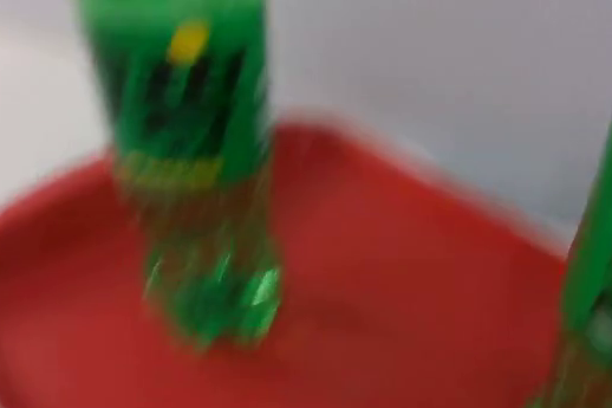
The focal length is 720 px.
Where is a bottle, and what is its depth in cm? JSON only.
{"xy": [175, 37], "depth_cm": 21.0}
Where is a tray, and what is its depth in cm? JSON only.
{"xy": [394, 374], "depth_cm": 30.1}
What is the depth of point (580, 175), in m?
0.38
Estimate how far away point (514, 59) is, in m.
0.36
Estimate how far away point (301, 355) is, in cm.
31.0
